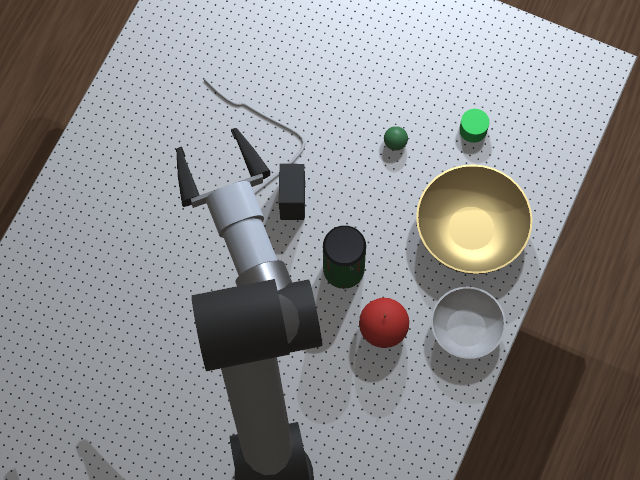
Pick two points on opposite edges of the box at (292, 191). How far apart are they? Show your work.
True size ≈ 3.9 cm
Edges: (279, 191), (304, 191)
Apparent size = 304 - 279 = 25 px
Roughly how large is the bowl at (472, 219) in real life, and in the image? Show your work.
True size ≈ 18.2 cm
Edges: (416, 219), (531, 219)
Apparent size = 531 - 416 = 115 px
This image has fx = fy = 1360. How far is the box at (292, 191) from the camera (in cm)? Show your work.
Depth = focal length * true size / apparent size = 1360 * 3.9 / 25 = 212.2 cm
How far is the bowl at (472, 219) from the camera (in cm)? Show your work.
Depth = focal length * true size / apparent size = 1360 * 18.2 / 115 = 215.2 cm
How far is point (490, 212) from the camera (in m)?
2.19
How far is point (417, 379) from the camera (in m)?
2.11
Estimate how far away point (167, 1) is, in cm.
232.7
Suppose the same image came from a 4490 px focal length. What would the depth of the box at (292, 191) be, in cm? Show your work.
Depth = focal length * true size / apparent size = 4490 * 3.9 / 25 = 700.4 cm
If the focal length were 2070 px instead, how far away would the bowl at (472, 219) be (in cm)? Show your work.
Depth = focal length * true size / apparent size = 2070 * 18.2 / 115 = 327.6 cm
